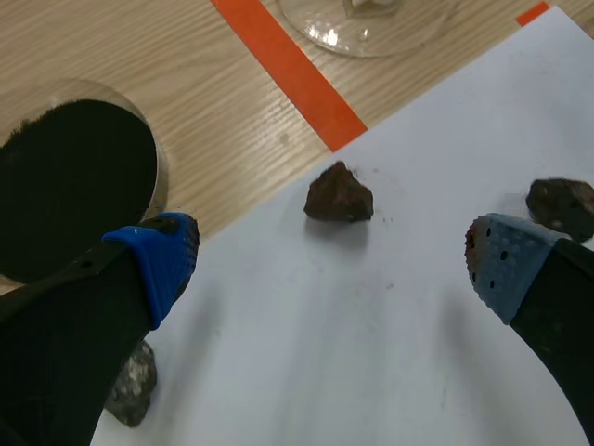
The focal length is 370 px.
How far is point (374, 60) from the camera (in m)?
0.170
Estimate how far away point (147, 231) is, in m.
0.094
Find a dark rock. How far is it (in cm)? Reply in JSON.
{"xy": [128, 401], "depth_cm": 11.7}
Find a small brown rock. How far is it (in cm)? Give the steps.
Pixel: (337, 197)
Edges: (317, 180), (357, 221)
Apparent size = √((357 - 317)² + (221 - 180)²) = 57 px
Physical size ≈ 2.2 cm
Distance = focal length × physical size / apparent size = 370 × 2.2 / 57 = 14.3 cm
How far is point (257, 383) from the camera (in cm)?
13.4
